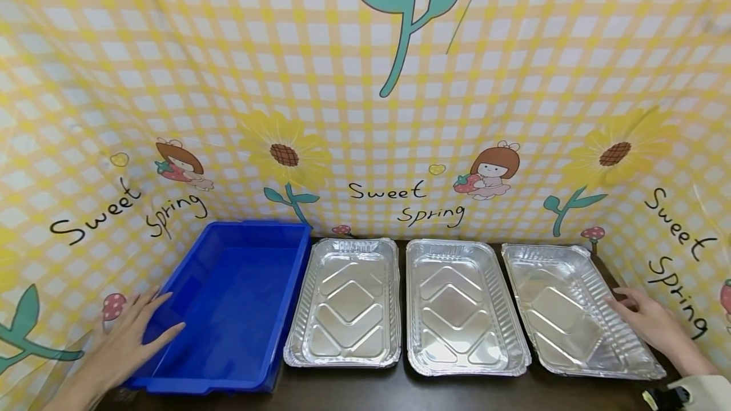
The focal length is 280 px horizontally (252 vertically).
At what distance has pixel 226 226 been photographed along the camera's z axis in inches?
26.01

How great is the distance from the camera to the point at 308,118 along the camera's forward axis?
17.52 inches

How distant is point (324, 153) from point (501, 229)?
1.569 ft

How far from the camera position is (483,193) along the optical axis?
609 millimetres

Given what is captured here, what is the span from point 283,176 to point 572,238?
2.395 feet

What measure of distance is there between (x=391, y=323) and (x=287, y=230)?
32.9 cm

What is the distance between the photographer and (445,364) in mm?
507

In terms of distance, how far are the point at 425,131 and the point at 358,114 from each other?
0.385ft

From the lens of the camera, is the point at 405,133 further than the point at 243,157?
No

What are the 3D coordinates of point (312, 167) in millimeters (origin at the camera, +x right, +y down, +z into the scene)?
(-125, -82, 539)

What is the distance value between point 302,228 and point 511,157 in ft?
1.555

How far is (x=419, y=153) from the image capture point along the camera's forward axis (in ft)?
1.662

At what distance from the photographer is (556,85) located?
432 mm

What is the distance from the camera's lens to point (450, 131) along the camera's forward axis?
0.476 metres

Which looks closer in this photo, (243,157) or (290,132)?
(290,132)

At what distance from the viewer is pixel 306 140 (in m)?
0.482

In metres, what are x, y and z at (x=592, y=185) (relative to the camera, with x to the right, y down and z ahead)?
(0.453, -0.048, 0.585)

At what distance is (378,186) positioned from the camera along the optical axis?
0.568m

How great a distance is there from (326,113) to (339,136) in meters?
0.049

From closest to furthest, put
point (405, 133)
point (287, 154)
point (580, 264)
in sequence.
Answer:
point (405, 133)
point (287, 154)
point (580, 264)

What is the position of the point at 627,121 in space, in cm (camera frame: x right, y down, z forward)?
(42.5, -15.9, 47.4)

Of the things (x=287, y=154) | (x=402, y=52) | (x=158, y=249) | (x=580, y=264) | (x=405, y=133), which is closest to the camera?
(x=402, y=52)

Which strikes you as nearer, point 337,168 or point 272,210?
point 337,168
